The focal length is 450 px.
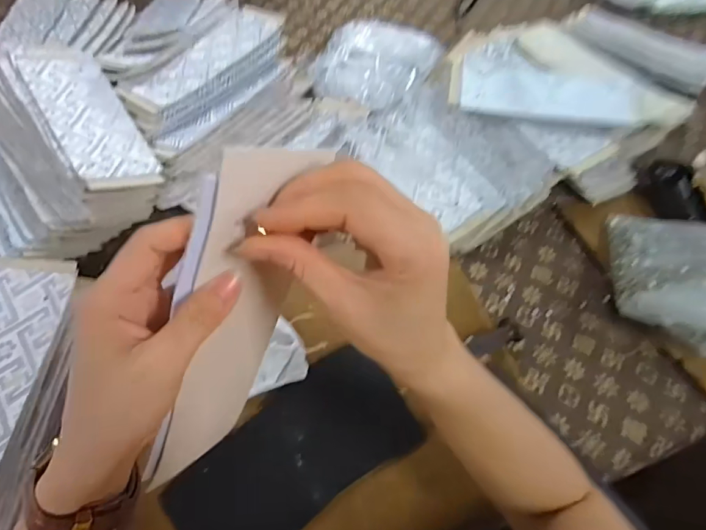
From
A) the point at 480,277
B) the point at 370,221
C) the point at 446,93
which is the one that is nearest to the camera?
the point at 370,221

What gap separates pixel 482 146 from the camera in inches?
24.17

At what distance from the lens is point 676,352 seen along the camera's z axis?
521mm

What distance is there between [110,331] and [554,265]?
1.696 feet

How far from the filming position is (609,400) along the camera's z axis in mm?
493

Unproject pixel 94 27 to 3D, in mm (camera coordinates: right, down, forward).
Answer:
(-432, -396, 717)

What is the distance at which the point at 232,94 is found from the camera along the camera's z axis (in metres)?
0.58

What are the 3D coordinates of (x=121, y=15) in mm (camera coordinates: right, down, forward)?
(-393, -422, 731)

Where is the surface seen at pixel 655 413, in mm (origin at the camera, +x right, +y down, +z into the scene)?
(308, 152, 491)

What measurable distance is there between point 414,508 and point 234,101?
0.51m

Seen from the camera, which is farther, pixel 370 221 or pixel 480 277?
pixel 480 277

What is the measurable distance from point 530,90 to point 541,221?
0.18 m

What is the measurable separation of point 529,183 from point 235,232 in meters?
0.46

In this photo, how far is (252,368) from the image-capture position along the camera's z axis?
1.051 feet

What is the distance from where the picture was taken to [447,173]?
0.60 m

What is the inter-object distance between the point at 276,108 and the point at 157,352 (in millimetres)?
486

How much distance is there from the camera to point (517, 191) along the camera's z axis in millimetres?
572

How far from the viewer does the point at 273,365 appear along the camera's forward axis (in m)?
0.46

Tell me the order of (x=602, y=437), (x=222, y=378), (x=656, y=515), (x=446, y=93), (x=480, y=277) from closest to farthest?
(x=222, y=378) < (x=602, y=437) < (x=480, y=277) < (x=446, y=93) < (x=656, y=515)

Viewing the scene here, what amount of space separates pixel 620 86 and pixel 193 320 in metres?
0.67

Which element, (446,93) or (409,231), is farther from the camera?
(446,93)

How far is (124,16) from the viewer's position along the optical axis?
0.73 meters

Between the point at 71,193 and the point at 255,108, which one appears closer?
the point at 71,193
